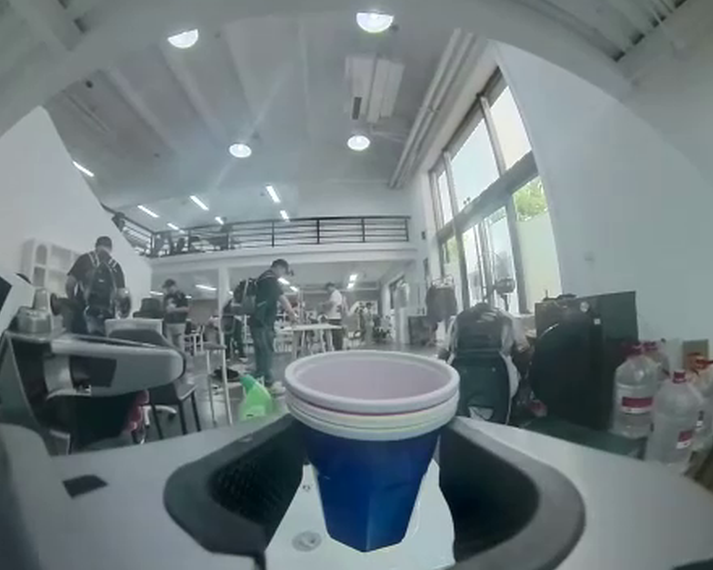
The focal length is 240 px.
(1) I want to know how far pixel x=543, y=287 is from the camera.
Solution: 2.567 m or so.
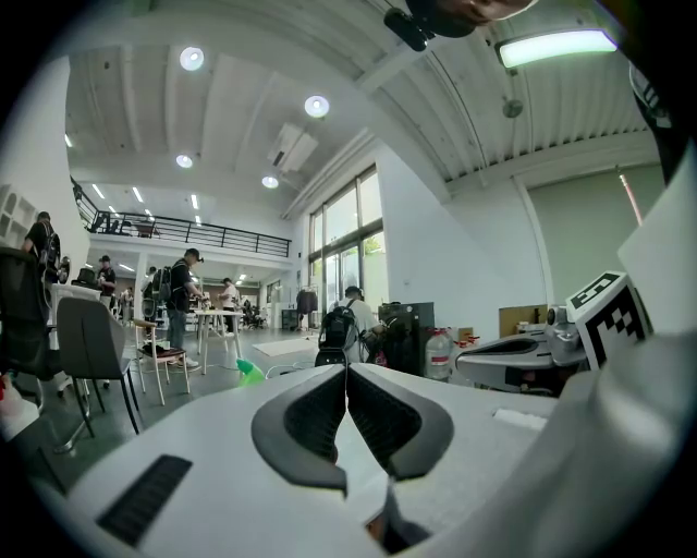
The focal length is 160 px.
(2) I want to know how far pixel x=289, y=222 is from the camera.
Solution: 6.453 m or so.
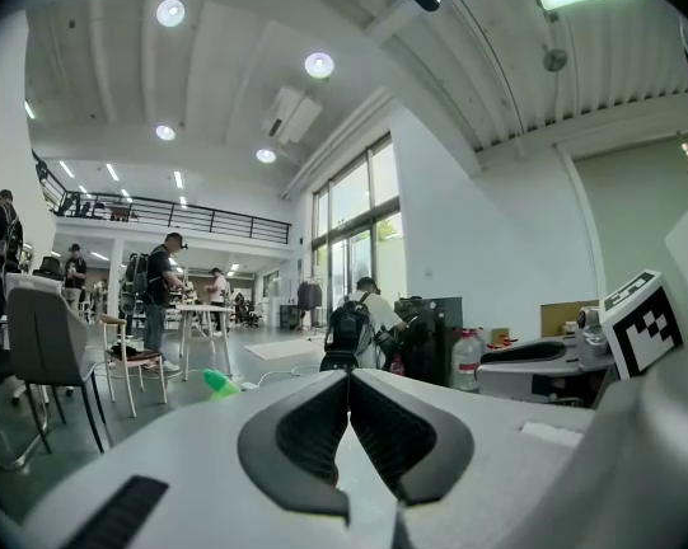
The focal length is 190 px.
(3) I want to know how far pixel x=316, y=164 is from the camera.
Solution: 4.852 m or so.
